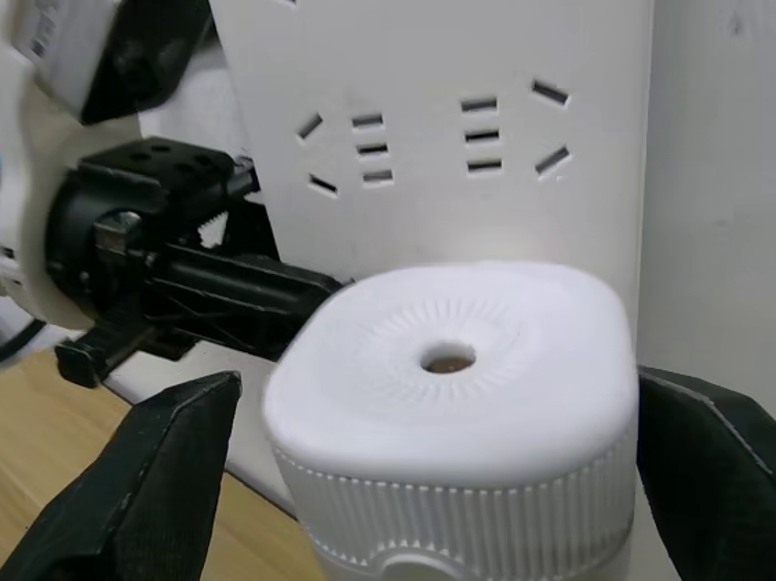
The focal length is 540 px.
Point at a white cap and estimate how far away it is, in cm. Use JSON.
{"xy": [465, 494], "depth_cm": 7.1}
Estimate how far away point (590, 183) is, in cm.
10.6
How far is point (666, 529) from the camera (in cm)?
8.2
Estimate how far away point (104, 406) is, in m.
0.49
